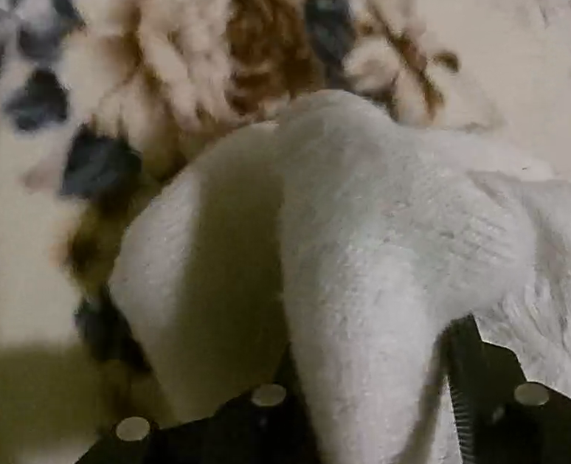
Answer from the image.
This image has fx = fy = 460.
How far away does the spot at pixel [175, 119] sit from the point where this was shot? Give it in cm. Leave out the unit. 14.5
In the actual world, the spot at pixel [175, 119] is how far from the spot at pixel [182, 411]? Give it in cm. Leave out the unit. 9.2
What's the 3D distance the spot at pixel [42, 367] to the spot at pixel [434, 73]? Give it in cm. Leave out the unit. 20.0
How far away does the spot at pixel [547, 440] sit from the point where this was shot? Give it in cm. Leave out the unit. 5.8
What is the distance between the camera and the spot at pixel [382, 321]? Give it in cm. Leave out the unit. 9.0
In this image, is the spot at pixel [182, 411] over 20 centimetres away from the camera? Answer yes or no. No
Between the spot at pixel [434, 73] and the spot at pixel [42, 367], which is at greater depth? spot at pixel [434, 73]
